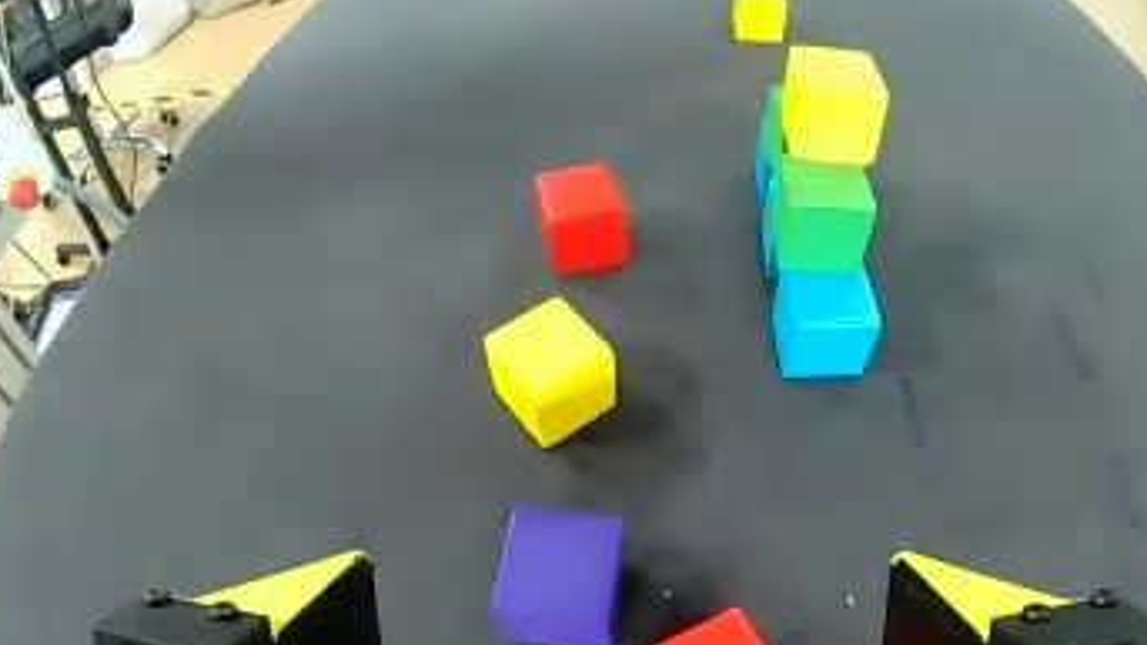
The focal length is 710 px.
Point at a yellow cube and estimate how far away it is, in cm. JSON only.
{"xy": [550, 365], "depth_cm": 21.4}
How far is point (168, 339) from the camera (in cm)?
25.5
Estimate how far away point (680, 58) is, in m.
0.411
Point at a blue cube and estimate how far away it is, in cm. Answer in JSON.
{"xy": [824, 322], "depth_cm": 23.0}
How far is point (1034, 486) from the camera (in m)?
0.219
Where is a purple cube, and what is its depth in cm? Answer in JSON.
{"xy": [556, 583], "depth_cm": 16.7}
